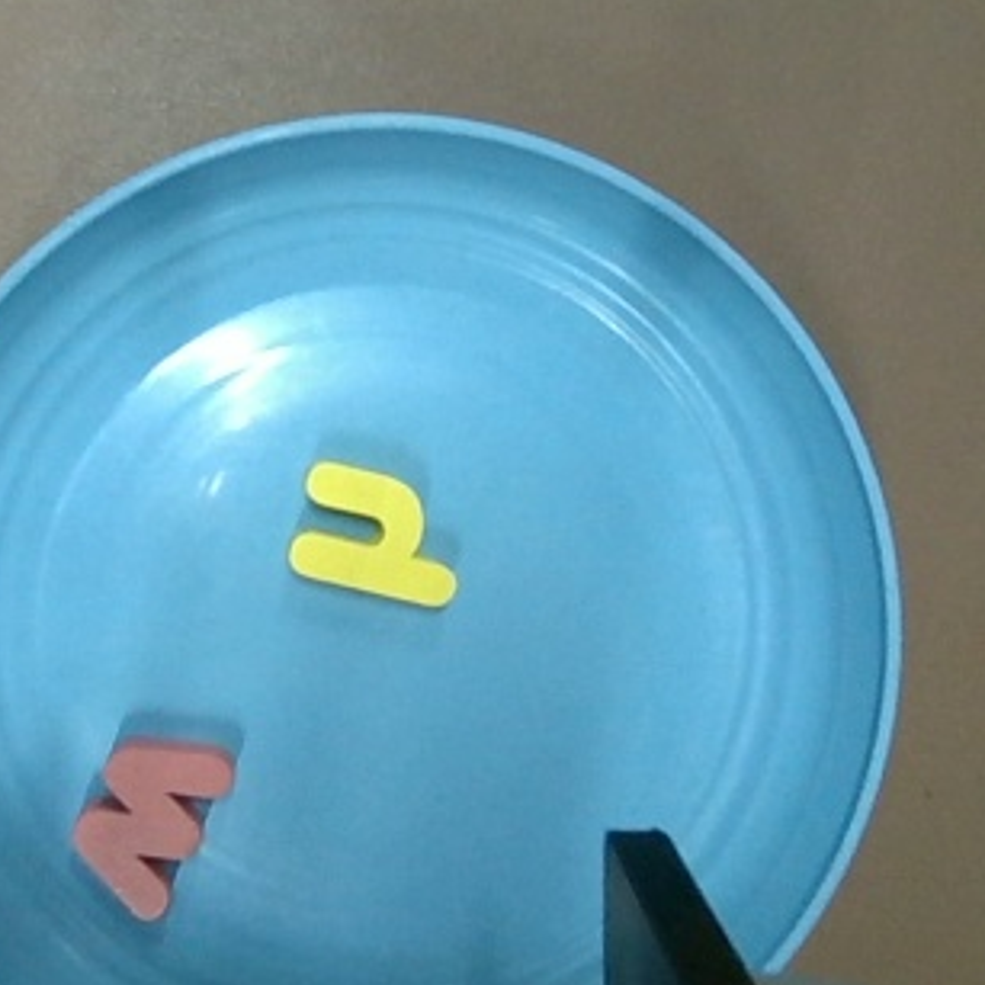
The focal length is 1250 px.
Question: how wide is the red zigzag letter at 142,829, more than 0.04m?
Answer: no

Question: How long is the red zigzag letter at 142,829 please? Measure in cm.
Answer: 3.3cm

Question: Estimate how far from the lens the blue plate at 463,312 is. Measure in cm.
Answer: 24.9cm

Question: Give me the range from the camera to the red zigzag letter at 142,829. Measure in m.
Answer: 0.244m

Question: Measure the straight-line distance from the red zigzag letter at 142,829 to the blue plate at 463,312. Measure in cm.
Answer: 12.0cm

